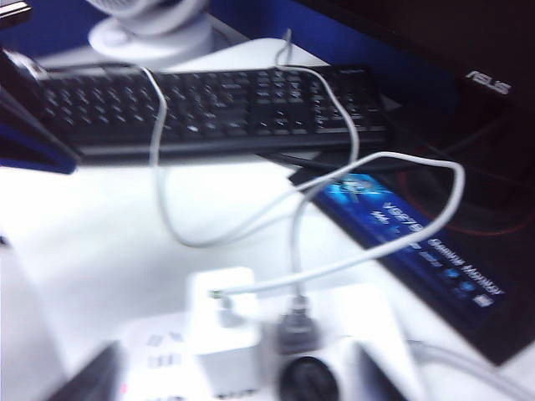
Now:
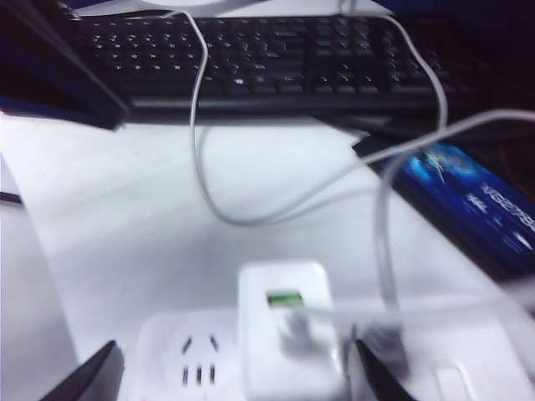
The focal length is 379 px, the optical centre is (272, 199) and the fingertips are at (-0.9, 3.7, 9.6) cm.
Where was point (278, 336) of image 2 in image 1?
[218, 315]
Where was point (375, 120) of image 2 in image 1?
[305, 156]
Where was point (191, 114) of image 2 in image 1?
[154, 157]
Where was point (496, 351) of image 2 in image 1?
[382, 323]
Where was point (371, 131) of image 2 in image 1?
[303, 165]
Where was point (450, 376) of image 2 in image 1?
[349, 345]
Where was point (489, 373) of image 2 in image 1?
[377, 340]
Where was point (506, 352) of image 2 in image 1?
[390, 324]
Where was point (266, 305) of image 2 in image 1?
[209, 297]
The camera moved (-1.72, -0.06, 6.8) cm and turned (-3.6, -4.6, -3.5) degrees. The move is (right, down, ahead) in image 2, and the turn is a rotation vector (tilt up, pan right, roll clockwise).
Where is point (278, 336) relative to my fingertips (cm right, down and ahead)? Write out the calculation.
Same point in image 1: (218, 315)
Lens distortion: small
With the camera's turn undone = (218, 315) rotated by (3.6, 4.6, 3.5) degrees = (243, 286)
Parallax in y = 286 - 336 = -50 px
Pixels from centre = 286 - 199 = 87 px
Depth = (focal length · move down - pixels from centre · move ahead) / parallax = (379 · (-0.06) - 87 · 6.8) / (-50) = (-22.74 - 591.6) / (-50) = -614.34 / (-50) = 12.3 cm
Right of the camera = (x - centre x) · depth / focal length = (278 - 272) · 12.3 / 379 = 0.2 cm
Down from the camera = (y - centre y) · depth / focal length = (336 - 199) · 12.3 / 379 = 4.4 cm
From the fingertips = (right, down, depth) - fingertips = (0.2, 4.4, 12.3) - (-0.9, 3.7, 9.6) = (1.1, 0.7, 2.7) cm
Would the fingertips close on that exact spot? no
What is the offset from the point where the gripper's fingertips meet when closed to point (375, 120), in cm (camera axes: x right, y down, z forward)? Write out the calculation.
Same point in image 1: (305, 156)
Lens distortion: small
With the camera's turn undone = (305, 156) rotated by (3.6, 4.6, 3.5) degrees = (340, 134)
Parallax in x = 340 - 375 = -35 px
Pixels from centre = 340 - 272 = 68 px
Depth = (focal length · move right - pixels from centre · move ahead) / parallax = (379 · (-1.72) - 68 · 6.8) / (-35) = (-651.88 - 462.4) / (-35) = -1114.28 / (-35) = 31.8 cm
Right of the camera = (x - centre x) · depth / focal length = (375 - 272) · 31.8 / 379 = 8.6 cm
Down from the camera = (y - centre y) · depth / focal length = (120 - 199) · 31.8 / 379 = -6.6 cm
From the fingertips = (right, down, depth) - fingertips = (8.6, -6.6, 31.8) - (-0.9, 3.7, 9.6) = (9.5, -10.3, 22.2) cm
Would the fingertips close on that exact spot? no
